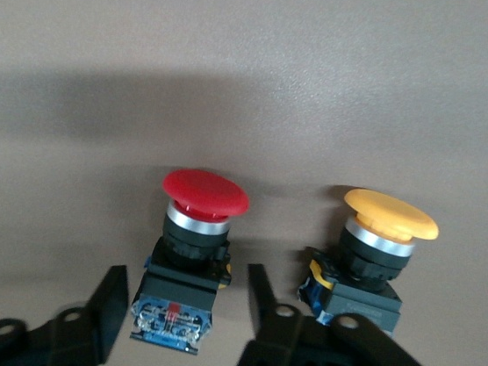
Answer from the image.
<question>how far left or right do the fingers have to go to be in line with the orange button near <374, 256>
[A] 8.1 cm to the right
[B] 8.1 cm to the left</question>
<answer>A</answer>
